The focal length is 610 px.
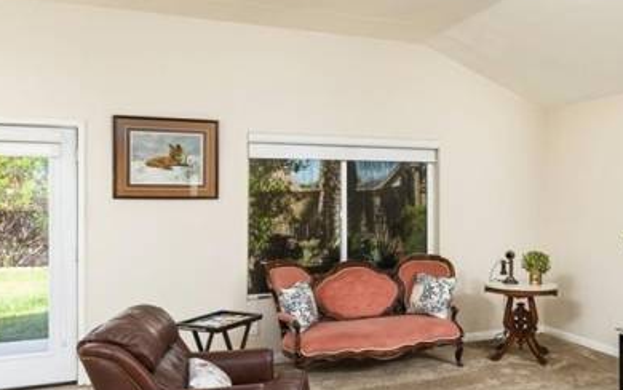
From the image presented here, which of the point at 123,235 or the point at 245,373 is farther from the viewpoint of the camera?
the point at 123,235

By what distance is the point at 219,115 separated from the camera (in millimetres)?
5438

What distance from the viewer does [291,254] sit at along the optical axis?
19.0 ft

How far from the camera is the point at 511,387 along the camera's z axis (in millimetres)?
4581

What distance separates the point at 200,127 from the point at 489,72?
9.51ft

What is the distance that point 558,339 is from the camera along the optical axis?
600 cm

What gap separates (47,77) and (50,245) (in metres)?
1.31

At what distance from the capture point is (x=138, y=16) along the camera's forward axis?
17.2 ft

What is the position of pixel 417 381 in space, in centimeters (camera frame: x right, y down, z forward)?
(87, 150, 484)

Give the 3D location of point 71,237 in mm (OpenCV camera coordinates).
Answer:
(-1881, 339, 5138)

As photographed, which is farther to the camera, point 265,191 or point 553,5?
point 265,191

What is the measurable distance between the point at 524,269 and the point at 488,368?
1.21 metres

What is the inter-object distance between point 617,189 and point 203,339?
3.96 meters

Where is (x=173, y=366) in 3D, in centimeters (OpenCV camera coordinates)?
(-73, 94, 344)

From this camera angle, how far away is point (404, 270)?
5.69 m

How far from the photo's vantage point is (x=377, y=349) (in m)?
4.81

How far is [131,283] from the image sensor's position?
521cm

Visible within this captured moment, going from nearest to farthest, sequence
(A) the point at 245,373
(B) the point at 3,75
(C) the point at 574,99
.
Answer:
(A) the point at 245,373
(B) the point at 3,75
(C) the point at 574,99

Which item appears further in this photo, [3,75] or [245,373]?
[3,75]

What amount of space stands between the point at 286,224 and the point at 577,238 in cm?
289

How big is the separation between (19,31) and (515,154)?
464 centimetres

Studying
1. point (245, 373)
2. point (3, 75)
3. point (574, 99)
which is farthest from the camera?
point (574, 99)

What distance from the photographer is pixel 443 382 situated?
15.7 feet
